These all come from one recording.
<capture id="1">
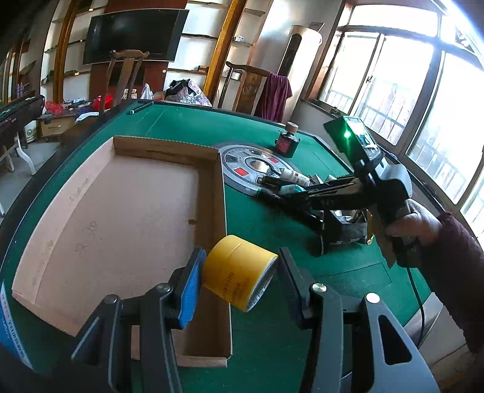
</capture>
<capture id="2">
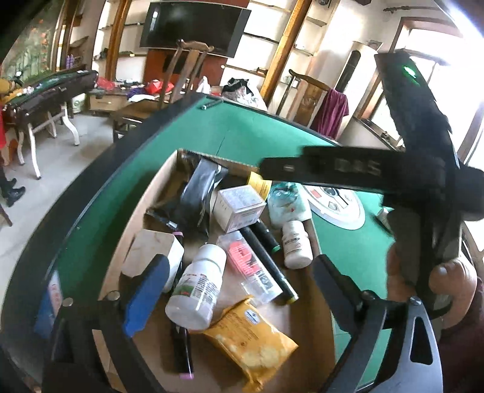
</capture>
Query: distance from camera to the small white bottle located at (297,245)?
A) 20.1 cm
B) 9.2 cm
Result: A)
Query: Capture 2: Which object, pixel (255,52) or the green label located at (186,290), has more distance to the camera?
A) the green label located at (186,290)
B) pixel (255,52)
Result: B)
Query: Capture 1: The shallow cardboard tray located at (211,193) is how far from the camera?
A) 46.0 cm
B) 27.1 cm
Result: B)
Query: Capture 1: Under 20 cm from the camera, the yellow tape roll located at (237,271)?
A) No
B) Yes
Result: B)
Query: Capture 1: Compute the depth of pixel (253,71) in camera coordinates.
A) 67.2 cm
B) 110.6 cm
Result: B)
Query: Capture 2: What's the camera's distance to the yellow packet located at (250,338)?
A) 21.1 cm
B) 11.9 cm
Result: B)
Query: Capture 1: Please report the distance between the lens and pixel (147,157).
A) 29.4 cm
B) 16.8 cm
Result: A)
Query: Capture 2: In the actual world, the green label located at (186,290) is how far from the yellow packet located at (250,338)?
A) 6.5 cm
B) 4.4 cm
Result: A)
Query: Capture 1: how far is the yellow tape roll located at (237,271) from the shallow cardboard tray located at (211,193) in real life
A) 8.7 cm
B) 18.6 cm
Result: B)
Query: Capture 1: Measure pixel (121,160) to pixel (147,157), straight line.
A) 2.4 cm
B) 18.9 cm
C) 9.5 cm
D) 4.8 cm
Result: D)
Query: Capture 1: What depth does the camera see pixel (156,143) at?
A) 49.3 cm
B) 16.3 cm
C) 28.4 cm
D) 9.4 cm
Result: C)
